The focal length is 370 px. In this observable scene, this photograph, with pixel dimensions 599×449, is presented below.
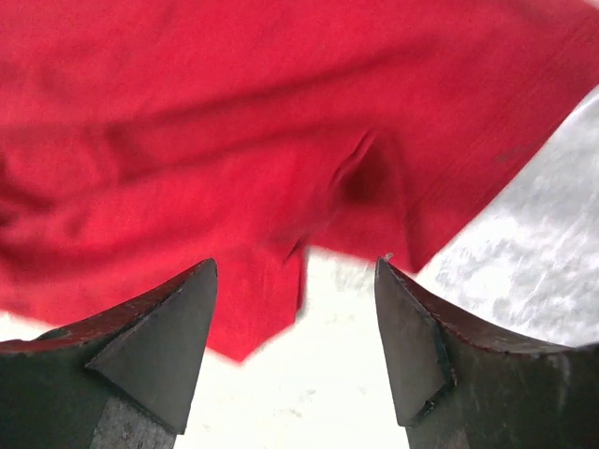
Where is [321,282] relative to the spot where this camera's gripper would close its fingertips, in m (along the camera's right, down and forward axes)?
(0.015, 0.021, 0.093)

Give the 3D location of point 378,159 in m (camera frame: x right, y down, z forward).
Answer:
(0.040, -0.035, 0.203)

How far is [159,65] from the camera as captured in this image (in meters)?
0.20

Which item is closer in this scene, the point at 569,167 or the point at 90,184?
the point at 569,167

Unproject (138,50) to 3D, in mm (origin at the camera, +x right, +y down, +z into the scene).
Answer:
(-91, -93, 198)

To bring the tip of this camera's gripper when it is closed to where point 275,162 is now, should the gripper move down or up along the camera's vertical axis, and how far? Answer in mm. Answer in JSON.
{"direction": "up", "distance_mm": 53}

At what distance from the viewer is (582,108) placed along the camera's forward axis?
0.18m

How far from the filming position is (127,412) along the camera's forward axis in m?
0.08

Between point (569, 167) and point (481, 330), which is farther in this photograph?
point (569, 167)

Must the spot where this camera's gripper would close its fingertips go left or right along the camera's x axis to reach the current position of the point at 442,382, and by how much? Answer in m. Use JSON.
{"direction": "right", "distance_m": 0.032}

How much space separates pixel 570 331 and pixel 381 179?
0.516 ft

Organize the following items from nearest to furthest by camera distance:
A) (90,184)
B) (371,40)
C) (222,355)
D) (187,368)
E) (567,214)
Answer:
(187,368) → (371,40) → (567,214) → (90,184) → (222,355)

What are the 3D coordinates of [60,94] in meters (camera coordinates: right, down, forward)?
(-0.146, -0.076, 0.215)

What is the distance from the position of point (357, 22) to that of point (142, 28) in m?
0.11

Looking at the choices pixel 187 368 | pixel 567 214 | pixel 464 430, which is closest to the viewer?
pixel 464 430

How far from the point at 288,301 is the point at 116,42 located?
0.608 feet

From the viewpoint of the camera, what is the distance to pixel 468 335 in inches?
2.93

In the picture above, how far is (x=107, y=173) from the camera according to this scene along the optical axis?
0.23m

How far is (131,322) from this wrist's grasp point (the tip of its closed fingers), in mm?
74

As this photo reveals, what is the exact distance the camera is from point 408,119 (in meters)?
0.19

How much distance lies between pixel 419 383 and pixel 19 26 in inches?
10.36

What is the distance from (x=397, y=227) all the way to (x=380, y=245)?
15 millimetres

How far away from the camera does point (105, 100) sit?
8.36 inches

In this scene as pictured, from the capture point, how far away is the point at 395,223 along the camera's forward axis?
0.22 metres

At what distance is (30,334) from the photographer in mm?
311

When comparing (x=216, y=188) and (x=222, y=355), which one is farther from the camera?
(x=222, y=355)

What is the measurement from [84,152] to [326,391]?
24.0 cm
